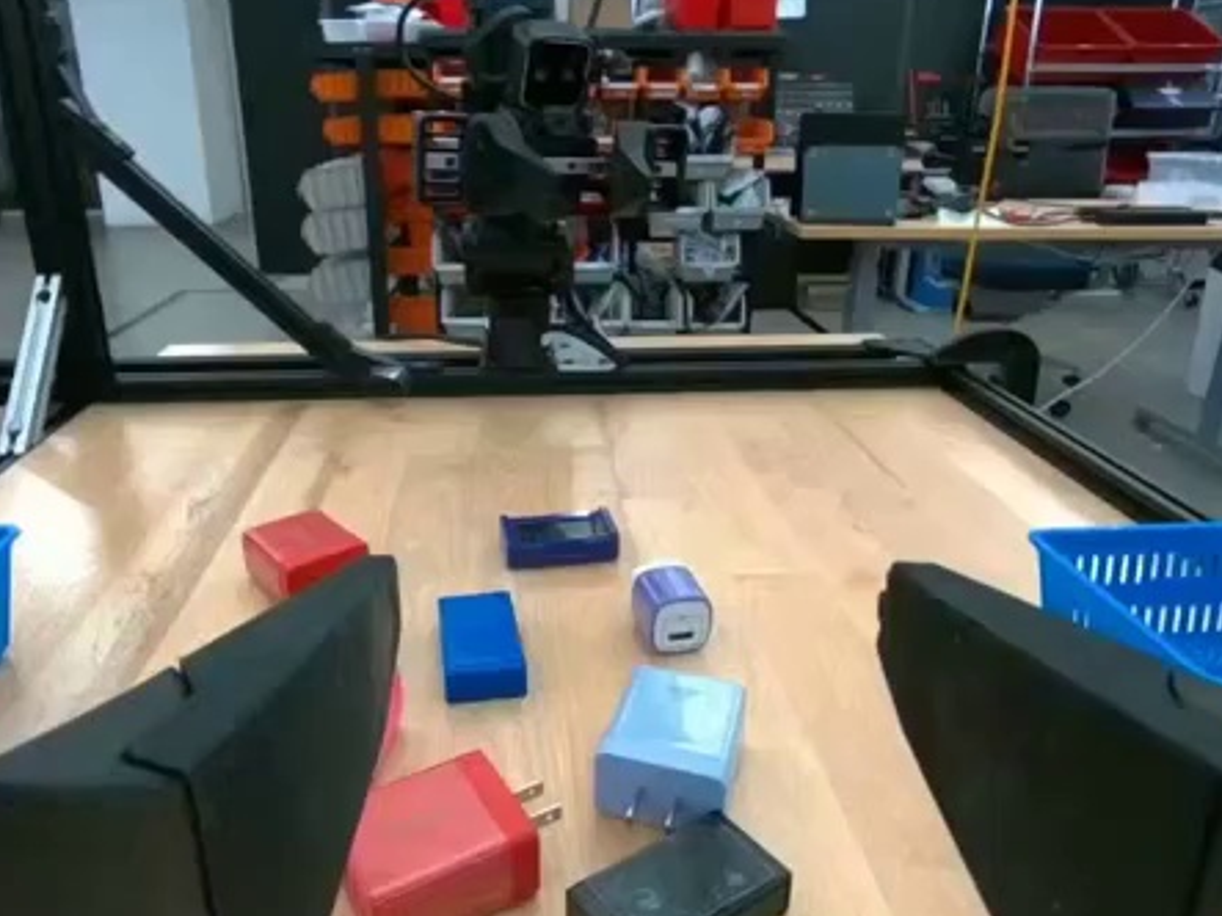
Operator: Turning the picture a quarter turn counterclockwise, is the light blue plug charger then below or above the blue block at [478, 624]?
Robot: Above.
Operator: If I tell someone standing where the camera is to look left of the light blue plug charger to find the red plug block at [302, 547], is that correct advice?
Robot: Yes.
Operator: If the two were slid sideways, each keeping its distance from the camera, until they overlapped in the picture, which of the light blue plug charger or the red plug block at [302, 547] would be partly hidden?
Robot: The red plug block.
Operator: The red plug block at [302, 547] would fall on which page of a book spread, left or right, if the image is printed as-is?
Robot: Left.
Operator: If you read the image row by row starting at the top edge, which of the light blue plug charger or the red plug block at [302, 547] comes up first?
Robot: The red plug block.
